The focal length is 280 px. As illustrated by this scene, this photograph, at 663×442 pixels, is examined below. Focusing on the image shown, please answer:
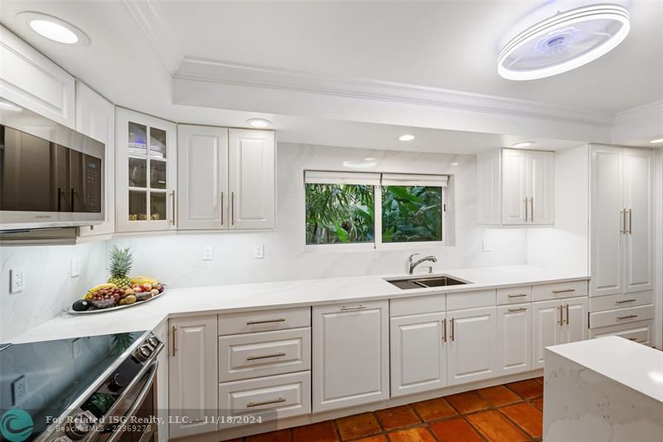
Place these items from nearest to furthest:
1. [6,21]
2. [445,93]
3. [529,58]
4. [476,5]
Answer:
[6,21] → [476,5] → [529,58] → [445,93]

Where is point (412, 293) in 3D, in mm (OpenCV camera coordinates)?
(604, 539, 2121)

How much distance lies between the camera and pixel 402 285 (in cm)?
256

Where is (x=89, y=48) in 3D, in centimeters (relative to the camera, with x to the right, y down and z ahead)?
(-98, -70, 116)

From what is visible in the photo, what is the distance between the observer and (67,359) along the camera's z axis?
43.9 inches

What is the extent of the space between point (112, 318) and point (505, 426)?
2601 mm

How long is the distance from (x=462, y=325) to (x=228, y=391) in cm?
177

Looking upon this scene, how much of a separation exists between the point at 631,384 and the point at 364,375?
1418mm

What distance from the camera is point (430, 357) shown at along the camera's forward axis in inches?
85.6

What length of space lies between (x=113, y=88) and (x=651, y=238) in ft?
15.1

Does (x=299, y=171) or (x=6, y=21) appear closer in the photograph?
(x=6, y=21)

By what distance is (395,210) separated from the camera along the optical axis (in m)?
2.95

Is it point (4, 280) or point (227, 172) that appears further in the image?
point (227, 172)

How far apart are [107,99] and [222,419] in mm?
2022

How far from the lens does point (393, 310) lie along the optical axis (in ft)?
6.88

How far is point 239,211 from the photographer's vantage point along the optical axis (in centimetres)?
209

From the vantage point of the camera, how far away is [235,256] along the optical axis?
2.40 meters

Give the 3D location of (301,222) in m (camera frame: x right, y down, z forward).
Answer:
(-0.27, 0.02, 2.57)

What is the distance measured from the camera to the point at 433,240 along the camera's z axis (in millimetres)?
3047

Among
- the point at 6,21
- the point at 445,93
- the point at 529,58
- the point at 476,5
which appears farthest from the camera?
the point at 445,93

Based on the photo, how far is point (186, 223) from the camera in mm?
1994

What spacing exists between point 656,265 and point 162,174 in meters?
4.55

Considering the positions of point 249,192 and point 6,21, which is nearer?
point 6,21
